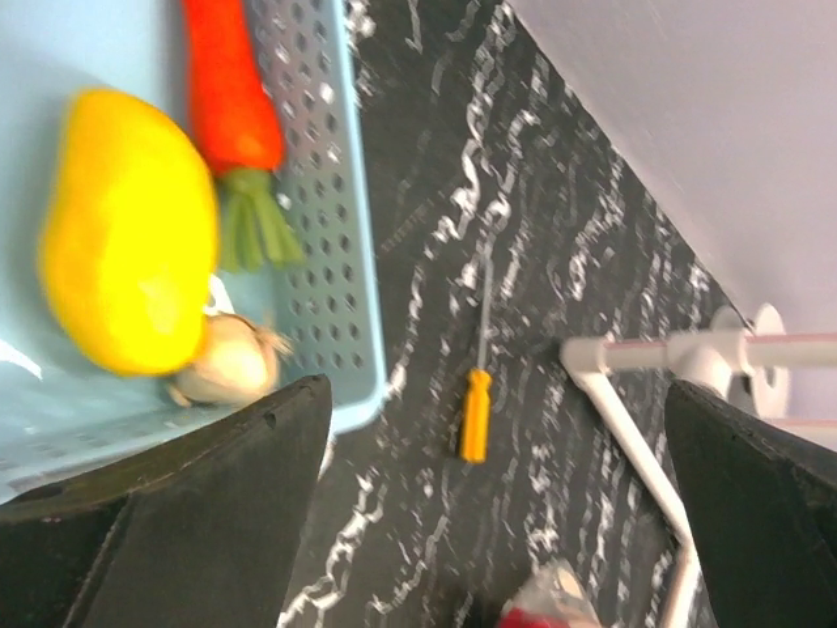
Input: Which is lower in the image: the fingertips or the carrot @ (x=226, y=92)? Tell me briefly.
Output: The fingertips are lower in the image.
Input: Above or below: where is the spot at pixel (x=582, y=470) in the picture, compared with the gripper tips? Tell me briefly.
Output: The spot at pixel (x=582, y=470) appears below the gripper tips in the picture.
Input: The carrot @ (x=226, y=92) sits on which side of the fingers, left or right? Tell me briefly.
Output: From what I can see, left.
